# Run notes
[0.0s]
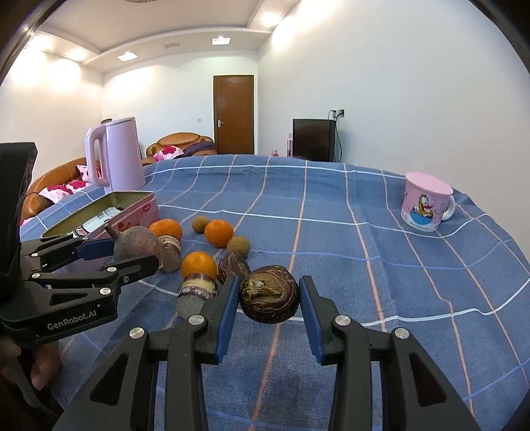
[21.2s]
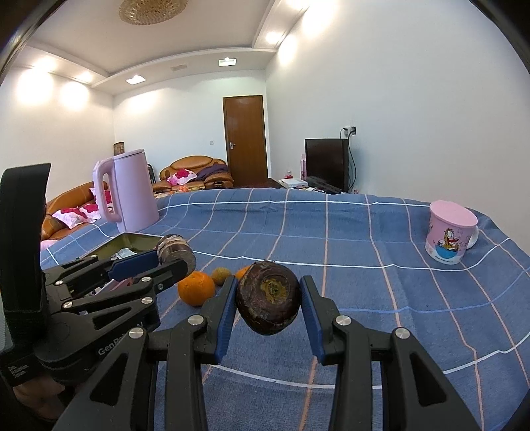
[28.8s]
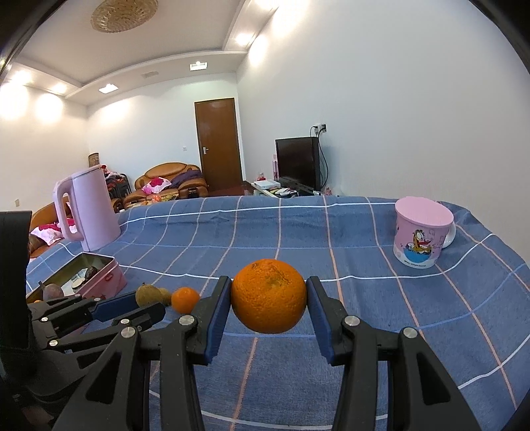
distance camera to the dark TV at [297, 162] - 174.9 centimeters.
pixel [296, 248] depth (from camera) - 33.9 centimeters.
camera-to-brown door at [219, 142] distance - 401.5 centimeters.
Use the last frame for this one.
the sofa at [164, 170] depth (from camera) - 344.7 centimeters.
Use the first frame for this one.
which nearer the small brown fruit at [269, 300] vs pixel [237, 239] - The small brown fruit at [269, 300].
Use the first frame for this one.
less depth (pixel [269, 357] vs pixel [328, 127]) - Pixel [269, 357].
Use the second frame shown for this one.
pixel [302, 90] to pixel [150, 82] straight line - 340.3 centimeters.
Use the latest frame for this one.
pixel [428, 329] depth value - 14.5 centimeters.
